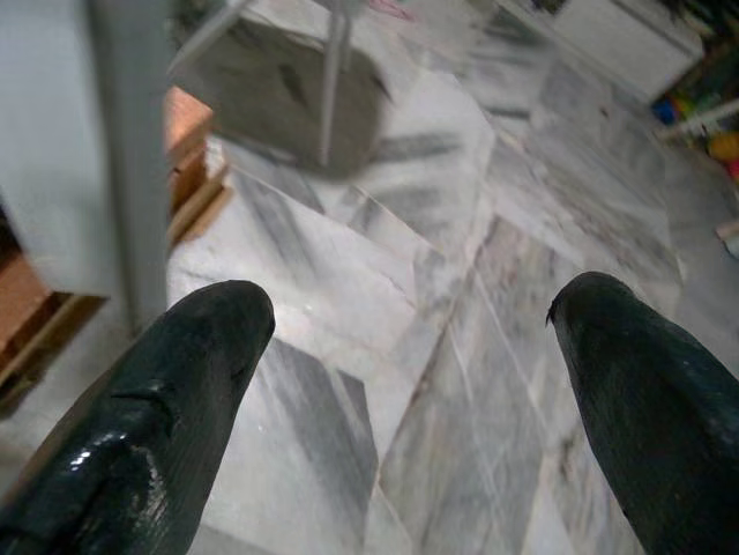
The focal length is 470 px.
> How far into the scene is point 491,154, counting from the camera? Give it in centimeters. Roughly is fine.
139 centimeters, roughly.
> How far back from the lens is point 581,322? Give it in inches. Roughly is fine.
Depth: 4 inches.
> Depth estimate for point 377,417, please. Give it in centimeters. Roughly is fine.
Looks like 86 centimeters.
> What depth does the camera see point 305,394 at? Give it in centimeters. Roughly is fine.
83 centimeters from the camera.
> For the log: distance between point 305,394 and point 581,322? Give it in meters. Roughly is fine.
Just about 0.78 meters.
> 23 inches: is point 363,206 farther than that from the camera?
Yes
